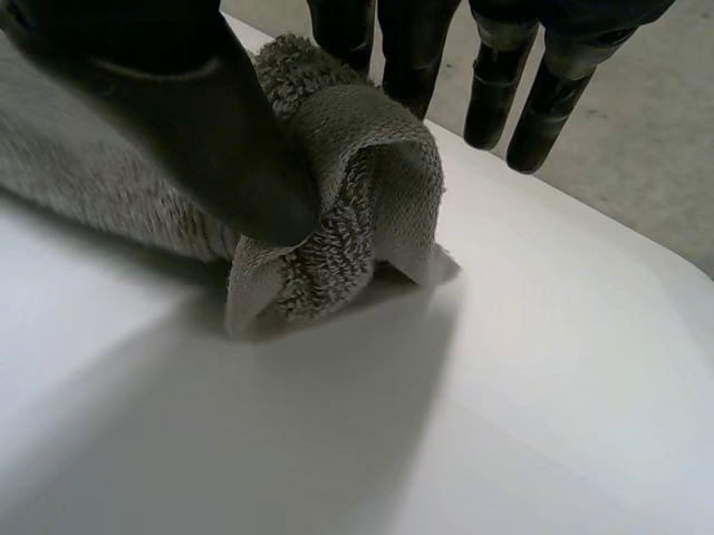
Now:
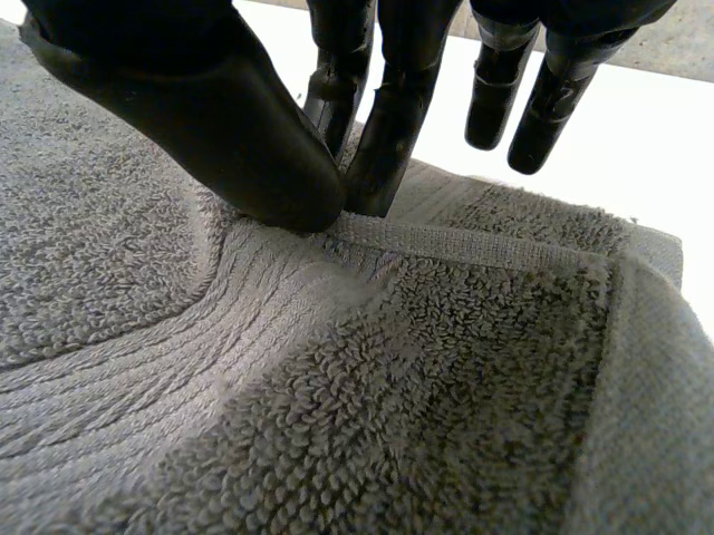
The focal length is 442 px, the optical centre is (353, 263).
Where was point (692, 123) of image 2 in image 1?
[448, 164]
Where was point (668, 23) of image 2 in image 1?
[445, 91]
